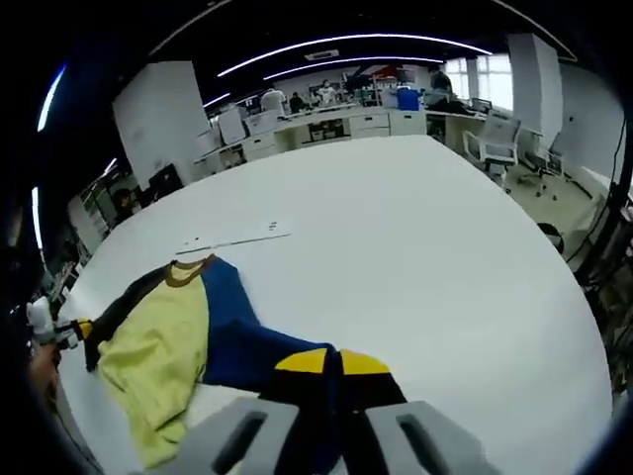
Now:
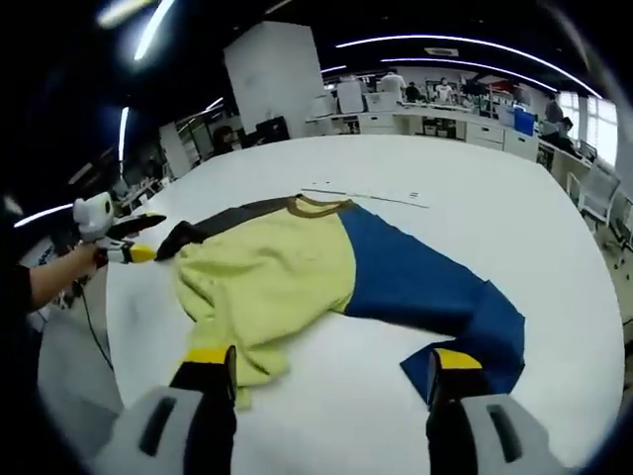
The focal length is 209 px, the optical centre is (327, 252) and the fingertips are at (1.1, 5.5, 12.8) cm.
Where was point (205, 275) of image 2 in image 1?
[119, 369]
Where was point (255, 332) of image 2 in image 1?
[158, 416]
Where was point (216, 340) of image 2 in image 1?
[142, 427]
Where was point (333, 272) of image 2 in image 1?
[199, 342]
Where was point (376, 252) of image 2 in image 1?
[228, 310]
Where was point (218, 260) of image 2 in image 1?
[123, 352]
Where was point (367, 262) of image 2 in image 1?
[219, 322]
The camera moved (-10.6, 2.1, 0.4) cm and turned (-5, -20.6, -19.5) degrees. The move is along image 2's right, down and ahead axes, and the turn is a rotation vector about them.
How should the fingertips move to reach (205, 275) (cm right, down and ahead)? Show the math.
Same point in image 1: (119, 369)
Lens distortion: too large to triangulate
Depth by eye ~ 28.6 cm
Right of the camera ~ -19.2 cm
Down from the camera ~ 3.6 cm
From the fingertips = (right, down, depth) - fingertips = (-19.2, 3.6, 28.6) - (1.1, 5.5, 12.8) = (-20.3, -1.9, 15.8) cm
Between the fingers? no
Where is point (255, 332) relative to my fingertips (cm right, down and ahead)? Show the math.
Same point in image 1: (158, 416)
Lens distortion: too large to triangulate
Depth by eye ~ 18.8 cm
Right of the camera ~ -7.2 cm
Down from the camera ~ 8.0 cm
From the fingertips = (right, down, depth) - fingertips = (-7.2, 8.0, 18.8) - (1.1, 5.5, 12.8) = (-8.3, 2.5, 6.0) cm
Between the fingers? no
